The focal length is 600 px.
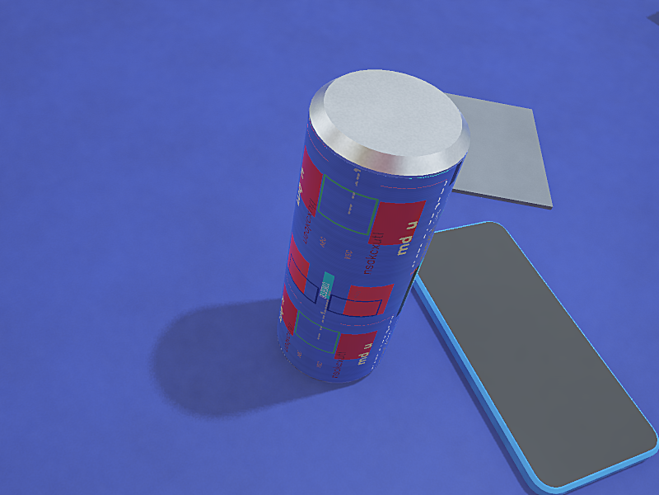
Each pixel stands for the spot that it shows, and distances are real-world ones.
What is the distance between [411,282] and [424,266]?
89 mm

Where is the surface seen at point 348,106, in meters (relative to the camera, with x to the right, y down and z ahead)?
(0.006, -0.044, 0.188)

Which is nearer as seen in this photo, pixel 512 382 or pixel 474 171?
pixel 512 382

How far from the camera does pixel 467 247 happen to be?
33.2 cm

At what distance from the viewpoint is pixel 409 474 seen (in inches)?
9.87

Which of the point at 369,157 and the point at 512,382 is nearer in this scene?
the point at 369,157

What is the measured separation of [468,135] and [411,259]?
0.048 m

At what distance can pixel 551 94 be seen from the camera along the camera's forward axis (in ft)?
1.534

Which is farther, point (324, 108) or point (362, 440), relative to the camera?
point (362, 440)

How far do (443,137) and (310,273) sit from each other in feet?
0.235

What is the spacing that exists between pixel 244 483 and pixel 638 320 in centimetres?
22.8

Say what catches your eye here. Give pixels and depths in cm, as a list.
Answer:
- can [364, 216]: 18.9 cm

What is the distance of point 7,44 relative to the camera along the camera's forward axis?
40.6 cm

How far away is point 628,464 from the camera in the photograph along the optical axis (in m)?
0.261

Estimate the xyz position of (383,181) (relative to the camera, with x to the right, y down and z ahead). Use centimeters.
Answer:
(1.6, -2.0, 17.8)

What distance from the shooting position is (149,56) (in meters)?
0.421

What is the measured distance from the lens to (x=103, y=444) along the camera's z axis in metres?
0.240

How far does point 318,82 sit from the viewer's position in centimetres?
43.2
